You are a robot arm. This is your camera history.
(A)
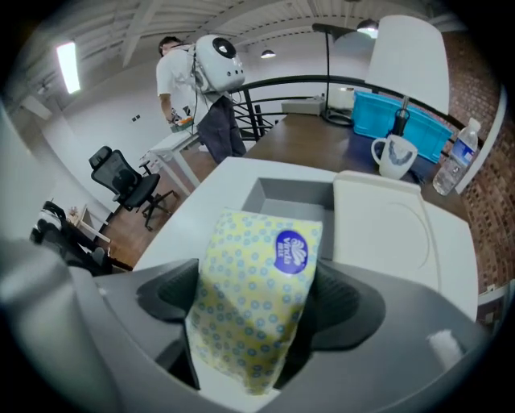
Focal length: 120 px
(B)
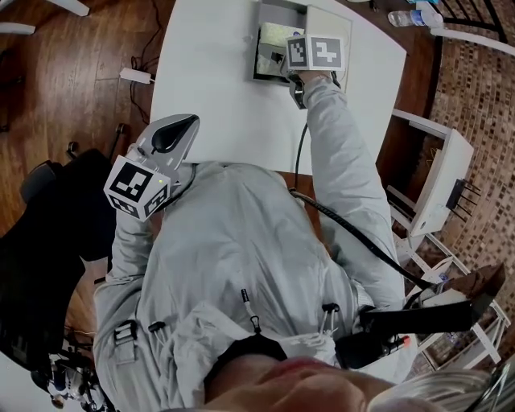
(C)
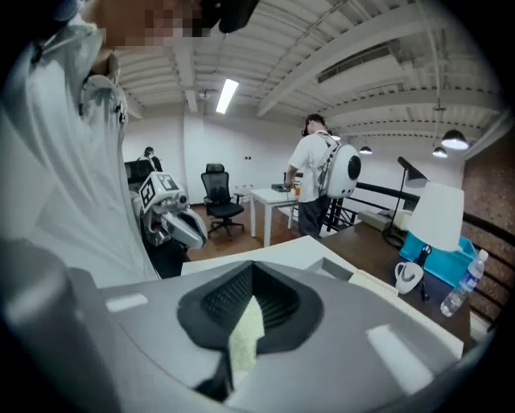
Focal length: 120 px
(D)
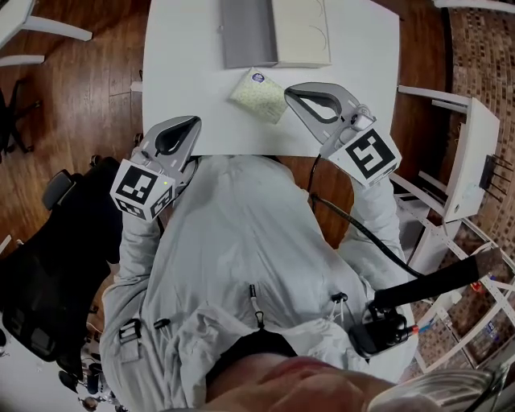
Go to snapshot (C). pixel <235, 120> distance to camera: 3.908 m
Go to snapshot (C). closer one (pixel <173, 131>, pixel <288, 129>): pixel <173, 131>
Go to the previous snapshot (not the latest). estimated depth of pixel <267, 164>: 4.864 m
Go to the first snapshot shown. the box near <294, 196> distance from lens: 0.202 m
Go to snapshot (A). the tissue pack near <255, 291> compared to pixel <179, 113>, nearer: the tissue pack near <255, 291>
